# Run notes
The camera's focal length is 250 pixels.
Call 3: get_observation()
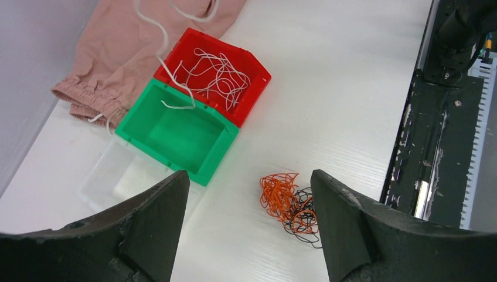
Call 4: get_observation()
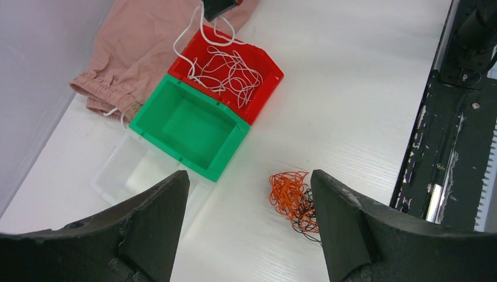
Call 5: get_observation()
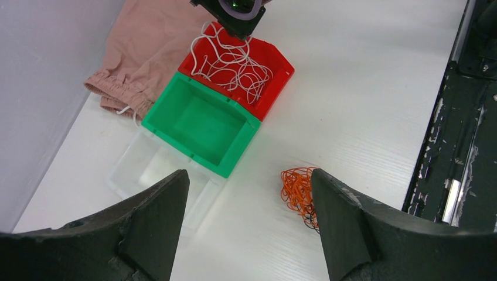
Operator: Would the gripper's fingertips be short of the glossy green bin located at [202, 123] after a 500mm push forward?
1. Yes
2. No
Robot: 2
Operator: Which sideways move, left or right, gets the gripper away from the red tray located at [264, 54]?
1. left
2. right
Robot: 1
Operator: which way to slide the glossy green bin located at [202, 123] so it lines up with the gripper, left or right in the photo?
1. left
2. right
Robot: 2
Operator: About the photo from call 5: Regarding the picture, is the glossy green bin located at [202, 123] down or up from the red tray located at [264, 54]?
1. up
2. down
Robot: 2
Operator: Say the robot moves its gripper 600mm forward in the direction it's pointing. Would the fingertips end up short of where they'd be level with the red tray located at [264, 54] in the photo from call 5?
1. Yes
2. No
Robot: 2
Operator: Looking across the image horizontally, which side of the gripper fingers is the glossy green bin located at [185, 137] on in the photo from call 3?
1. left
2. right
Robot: 1
